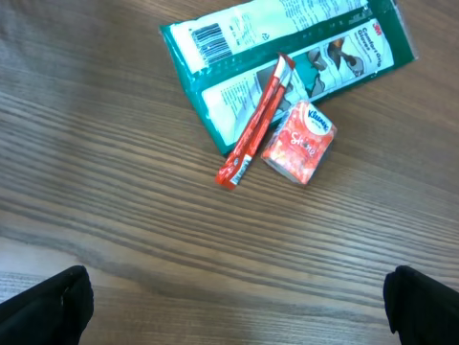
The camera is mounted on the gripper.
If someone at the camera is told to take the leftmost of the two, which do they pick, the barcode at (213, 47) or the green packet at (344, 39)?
the barcode
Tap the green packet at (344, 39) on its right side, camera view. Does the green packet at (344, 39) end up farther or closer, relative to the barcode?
closer
